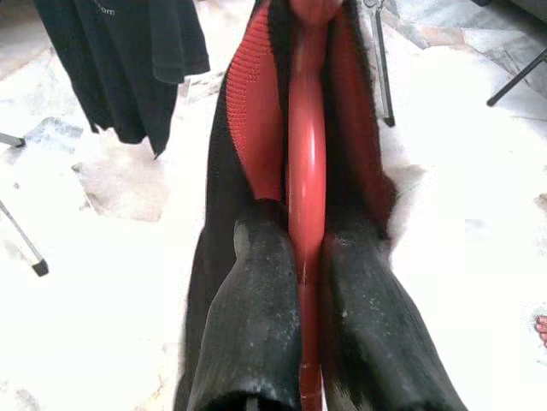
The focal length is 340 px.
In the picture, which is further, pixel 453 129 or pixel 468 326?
pixel 453 129

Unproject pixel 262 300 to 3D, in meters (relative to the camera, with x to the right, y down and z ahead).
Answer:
(-0.002, 0.015, 0.057)

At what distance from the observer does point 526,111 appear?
44.32 inches

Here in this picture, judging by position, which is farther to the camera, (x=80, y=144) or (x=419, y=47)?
(x=419, y=47)

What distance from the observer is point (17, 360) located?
0.71m

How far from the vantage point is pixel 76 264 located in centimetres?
81.4

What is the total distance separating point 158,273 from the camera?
80.9 cm

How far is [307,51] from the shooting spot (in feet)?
0.27

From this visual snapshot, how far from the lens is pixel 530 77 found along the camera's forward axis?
47.64 inches

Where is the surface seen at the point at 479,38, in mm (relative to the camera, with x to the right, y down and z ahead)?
(809, -670, 1327)

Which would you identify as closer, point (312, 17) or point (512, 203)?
point (312, 17)

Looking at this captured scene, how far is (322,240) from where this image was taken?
8.0cm

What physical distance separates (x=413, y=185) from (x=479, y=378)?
490 millimetres

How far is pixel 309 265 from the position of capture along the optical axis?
78 mm

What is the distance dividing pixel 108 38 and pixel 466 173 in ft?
3.13

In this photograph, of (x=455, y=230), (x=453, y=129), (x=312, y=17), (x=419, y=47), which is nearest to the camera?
(x=312, y=17)

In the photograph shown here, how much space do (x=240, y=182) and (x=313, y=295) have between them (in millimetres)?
42

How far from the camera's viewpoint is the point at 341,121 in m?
0.09

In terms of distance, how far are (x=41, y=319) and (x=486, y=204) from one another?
3.747 ft

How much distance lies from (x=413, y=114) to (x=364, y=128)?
114.3 centimetres

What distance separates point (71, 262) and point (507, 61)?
1.57 metres

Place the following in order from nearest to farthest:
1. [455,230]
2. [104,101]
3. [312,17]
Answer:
[312,17], [104,101], [455,230]

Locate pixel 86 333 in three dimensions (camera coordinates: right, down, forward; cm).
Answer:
(-39.9, 26.6, 73.4)
